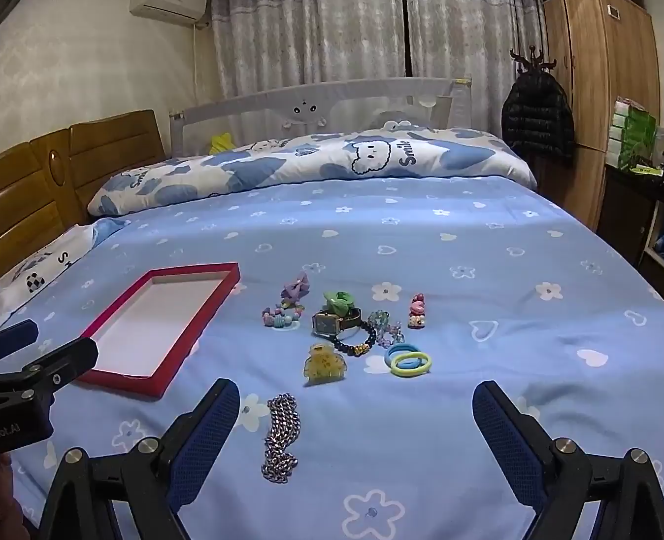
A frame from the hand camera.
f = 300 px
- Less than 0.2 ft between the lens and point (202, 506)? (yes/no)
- No
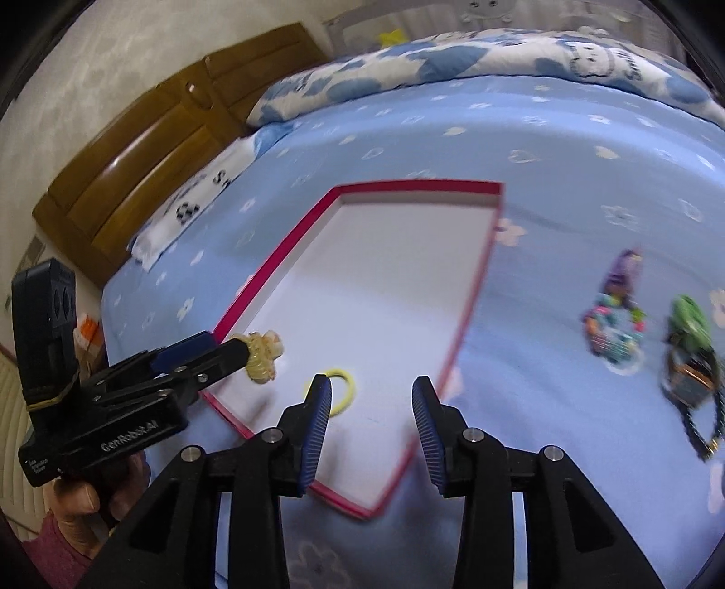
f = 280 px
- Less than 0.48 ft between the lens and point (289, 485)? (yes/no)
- Yes
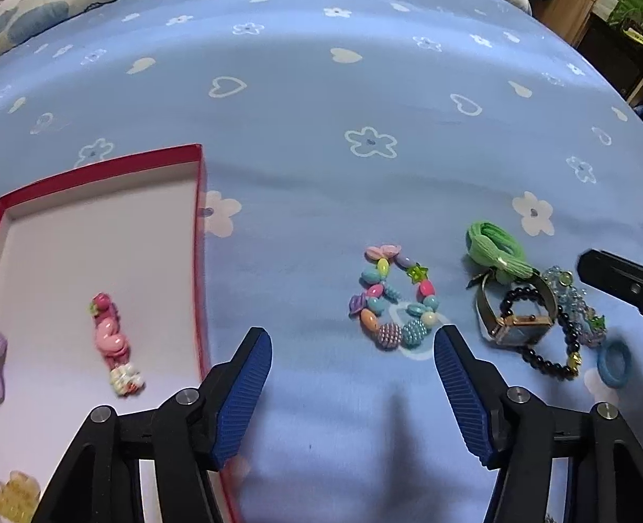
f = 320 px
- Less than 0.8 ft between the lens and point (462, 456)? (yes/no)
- Yes
